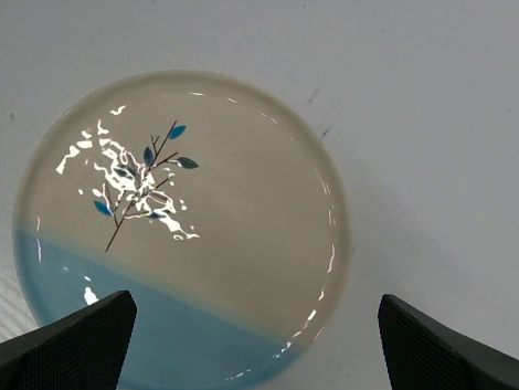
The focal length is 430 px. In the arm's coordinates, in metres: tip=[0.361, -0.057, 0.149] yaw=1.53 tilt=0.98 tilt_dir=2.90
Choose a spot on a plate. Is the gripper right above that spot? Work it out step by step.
Plate: pixel (180, 189)
Going straight down, the gripper lands at: (202, 291)
Gap right in the picture ≈ -0.017 m
Gap up in the picture ≈ 0.064 m
Picture right, in the arm's axes = (cos(yaw), sin(yaw)) = (cos(1.53), sin(1.53)) = (0.041, 0.999)
Picture up, in the arm's axes = (-sin(yaw), cos(yaw)) = (-0.999, 0.041)
Move = gap right * picture right + gap up * picture up = -0.017 * (0.041, 0.999) + 0.064 * (-0.999, 0.041) = (-0.065, -0.014) m
Goal = tip + move = (0.361, -0.057) + (-0.065, -0.014) = (0.296, -0.071) m
Length of the move = sqrt((-0.065)^2 + (-0.014)^2) = 0.066 m
Lined up (within 0.02 m)? 0.066 >= 0.02, so no
